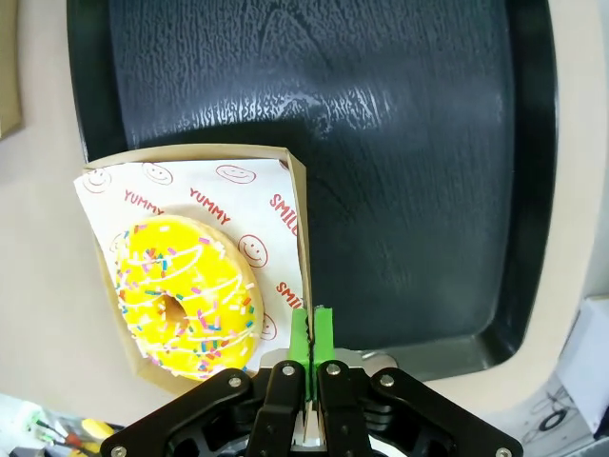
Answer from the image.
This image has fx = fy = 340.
Question: Depth of the spot at pixel (561, 152) from the viewer in cm? No need to be exact. Reply in plain English.
Answer: The distance from the camera to the spot at pixel (561, 152) is 19 cm.

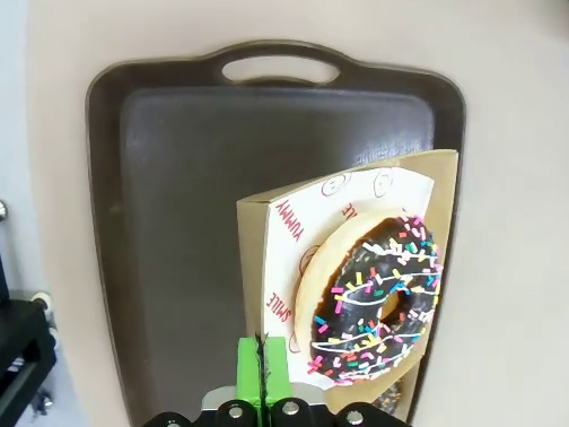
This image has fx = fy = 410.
Question: Depth of the brown paper box at (252, 264) from the viewer in cm? No need to be exact. Reply in plain English.
Answer: The distance from the camera to the brown paper box at (252, 264) is 16 cm.

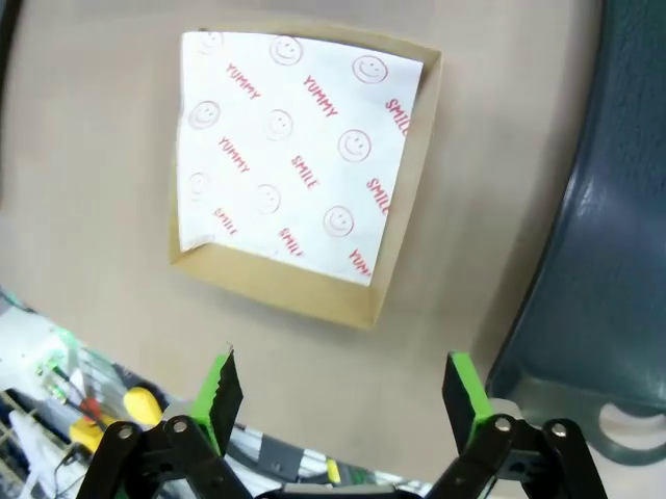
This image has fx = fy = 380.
Question: Depth of the empty lined box at (298, 157) from the viewer in cm? No need to be exact. Reply in plain English.
Answer: The distance from the camera to the empty lined box at (298, 157) is 21 cm.

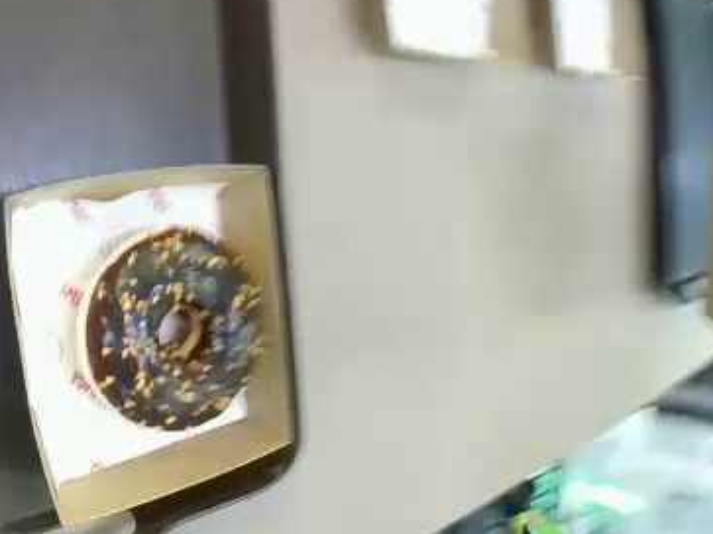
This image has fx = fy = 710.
Question: Depth of the chocolate donut at (173, 330) from the viewer in cm? No need to be exact. Reply in plain English.
Answer: The distance from the camera to the chocolate donut at (173, 330) is 31 cm.

